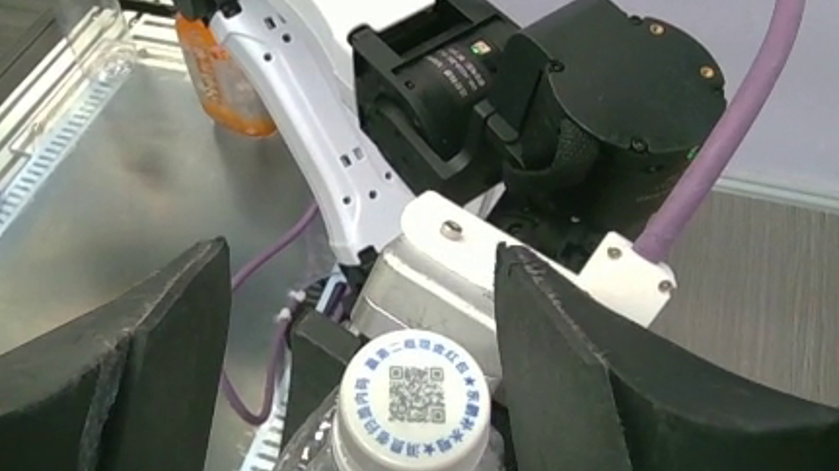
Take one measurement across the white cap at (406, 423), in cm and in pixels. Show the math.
Real span ~ 2.8 cm
Endpoints: (335, 423), (489, 423)
Span in the image = 489 - 335 = 154 px
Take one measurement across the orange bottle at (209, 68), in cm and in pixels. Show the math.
Real span ~ 14.4 cm
Endpoints: (176, 17), (252, 135)
Span in the image = sqrt((252 - 176)**2 + (135 - 17)**2) = 140 px
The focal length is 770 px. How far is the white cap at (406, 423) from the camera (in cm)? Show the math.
Depth = focal length * real span / span in the image = 770 * 2.8 / 154 = 14.0 cm
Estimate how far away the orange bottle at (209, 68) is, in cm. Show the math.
Depth = focal length * real span / span in the image = 770 * 14.4 / 140 = 79.2 cm
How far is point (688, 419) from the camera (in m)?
0.062
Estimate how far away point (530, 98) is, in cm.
25.5
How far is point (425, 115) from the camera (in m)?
0.310
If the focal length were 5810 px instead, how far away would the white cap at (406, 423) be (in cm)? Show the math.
Depth = focal length * real span / span in the image = 5810 * 2.8 / 154 = 105.6 cm
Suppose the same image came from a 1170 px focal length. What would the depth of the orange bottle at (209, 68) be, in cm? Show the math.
Depth = focal length * real span / span in the image = 1170 * 14.4 / 140 = 120.3 cm
